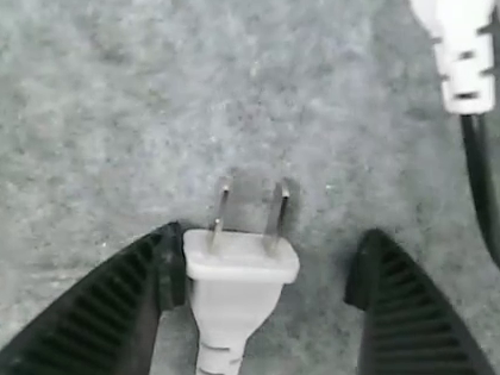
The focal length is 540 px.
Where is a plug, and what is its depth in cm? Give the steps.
Location: (238, 270)
Edges: (191, 294), (282, 286)
Apparent size = sqrt((282 - 191)^2 + (294 - 286)^2) = 91 px
Real size: about 2.1 cm
Depth = focal length * real size / apparent size = 540 * 2.1 / 91 = 12.5 cm
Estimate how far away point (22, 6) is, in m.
0.121
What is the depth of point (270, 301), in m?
0.127
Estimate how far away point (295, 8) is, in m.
0.124
